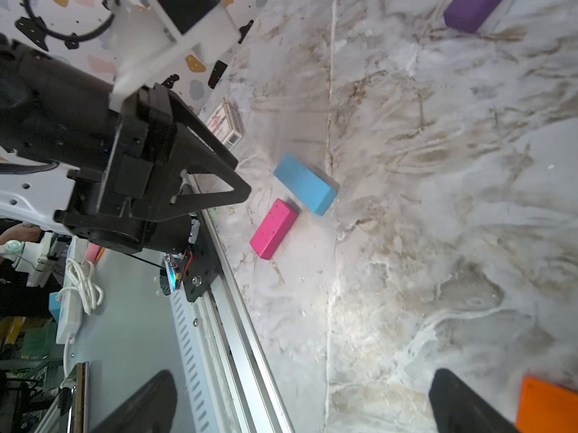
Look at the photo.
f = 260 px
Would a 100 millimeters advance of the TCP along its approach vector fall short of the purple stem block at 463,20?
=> yes
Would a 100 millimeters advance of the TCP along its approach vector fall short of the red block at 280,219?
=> yes
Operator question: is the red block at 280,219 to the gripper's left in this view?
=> yes
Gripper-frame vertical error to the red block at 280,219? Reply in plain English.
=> The gripper should go 26 millimeters down.
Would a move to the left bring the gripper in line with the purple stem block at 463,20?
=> no
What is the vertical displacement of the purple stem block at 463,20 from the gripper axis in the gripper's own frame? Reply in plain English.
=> Move 136 millimeters up.
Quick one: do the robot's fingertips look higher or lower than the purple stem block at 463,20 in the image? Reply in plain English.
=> The robot's fingertips are lower in the image.
